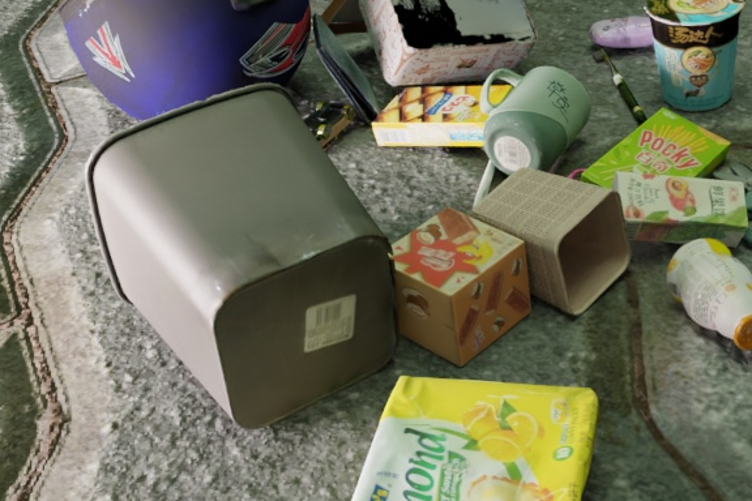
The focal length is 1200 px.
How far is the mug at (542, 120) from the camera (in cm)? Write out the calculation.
Opposite edges: (481, 106), (590, 106)
Actual span ≈ 11.4 cm
Span in pixels = 590 - 481 = 109 px
Depth = focal length × actual span / span in pixels = 1200 × 11.4 / 109 = 125.5 cm
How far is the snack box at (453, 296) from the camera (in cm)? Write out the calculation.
Opposite edges: (459, 210), (459, 366)
Actual span ≈ 13.4 cm
Span in pixels = 366 - 210 = 156 px
Depth = focal length × actual span / span in pixels = 1200 × 13.4 / 156 = 103.1 cm
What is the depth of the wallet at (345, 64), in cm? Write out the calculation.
Opposite edges: (312, 22), (378, 115)
Actual span ≈ 13.1 cm
Span in pixels = √((378 - 312)² + (115 - 22)²) = 114 px
Depth = focal length × actual span / span in pixels = 1200 × 13.1 / 114 = 137.9 cm
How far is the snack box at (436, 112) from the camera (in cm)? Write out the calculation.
Opposite edges: (373, 122), (486, 121)
Actual span ≈ 12.5 cm
Span in pixels = √((486 - 373)² + (122 - 121)²) = 113 px
Depth = focal length × actual span / span in pixels = 1200 × 12.5 / 113 = 132.7 cm
